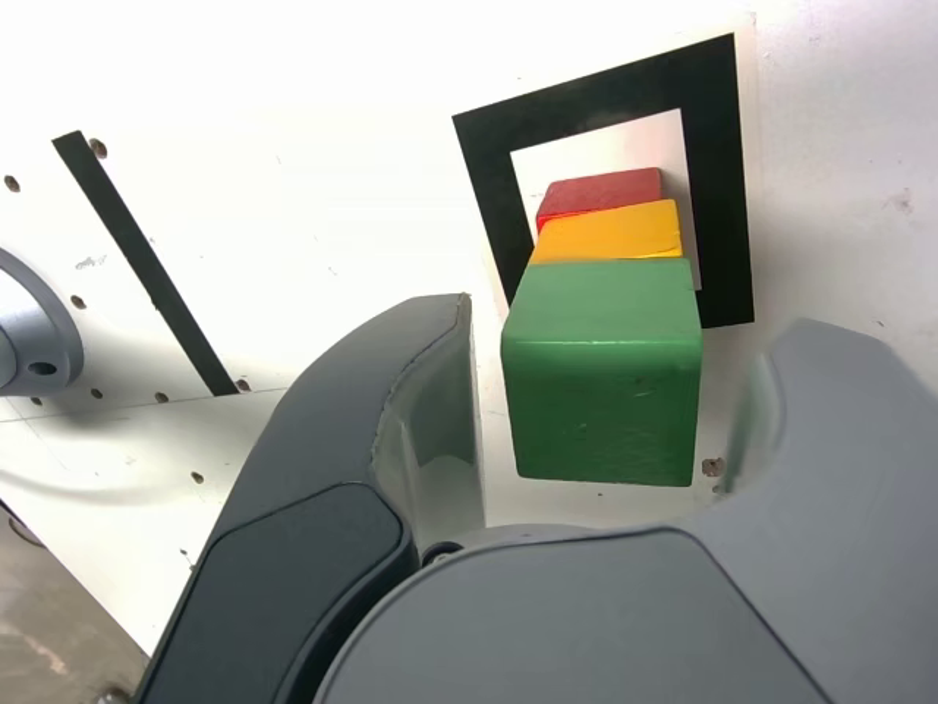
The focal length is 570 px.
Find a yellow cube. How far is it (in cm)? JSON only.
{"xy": [608, 232], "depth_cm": 16.2}
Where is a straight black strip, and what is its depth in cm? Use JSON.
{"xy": [141, 250], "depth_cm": 28.8}
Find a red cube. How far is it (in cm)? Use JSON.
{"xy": [603, 195], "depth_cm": 19.1}
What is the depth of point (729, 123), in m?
0.193
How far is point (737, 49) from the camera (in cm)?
18.1
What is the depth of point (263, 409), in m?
0.330
